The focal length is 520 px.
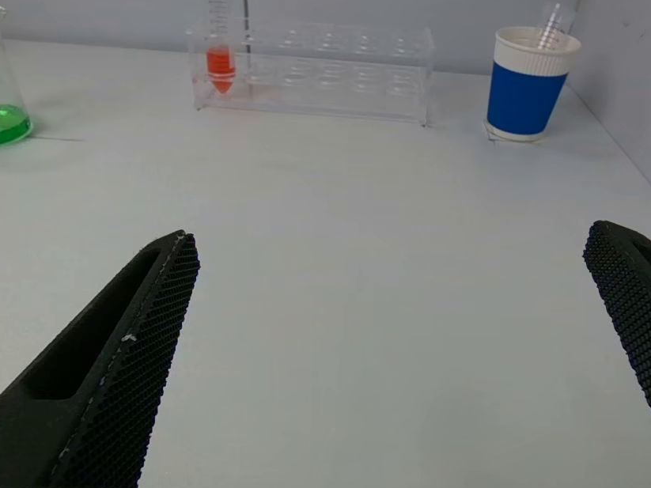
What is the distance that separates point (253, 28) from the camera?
67.0cm

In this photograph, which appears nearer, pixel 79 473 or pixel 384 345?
pixel 79 473

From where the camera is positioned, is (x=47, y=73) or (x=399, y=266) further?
(x=47, y=73)

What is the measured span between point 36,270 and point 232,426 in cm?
17.6

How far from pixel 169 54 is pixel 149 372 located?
647 millimetres

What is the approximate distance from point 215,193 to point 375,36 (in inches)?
14.63

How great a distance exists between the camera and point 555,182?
441mm

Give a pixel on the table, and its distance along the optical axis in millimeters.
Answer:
(349, 289), 322 millimeters

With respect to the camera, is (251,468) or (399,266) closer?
(251,468)

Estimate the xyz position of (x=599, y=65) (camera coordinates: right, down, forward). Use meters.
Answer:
(0.305, -0.198, 0.561)

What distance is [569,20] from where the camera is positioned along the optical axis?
63.5 centimetres

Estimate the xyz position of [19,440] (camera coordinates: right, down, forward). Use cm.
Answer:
(-4.3, 2.8, 7.3)

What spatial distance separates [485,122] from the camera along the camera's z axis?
0.537 meters

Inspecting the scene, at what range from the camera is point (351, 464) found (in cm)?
22.7

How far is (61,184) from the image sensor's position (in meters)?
0.411

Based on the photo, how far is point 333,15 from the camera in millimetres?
652

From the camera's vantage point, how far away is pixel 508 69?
46.4cm

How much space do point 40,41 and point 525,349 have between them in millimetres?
715
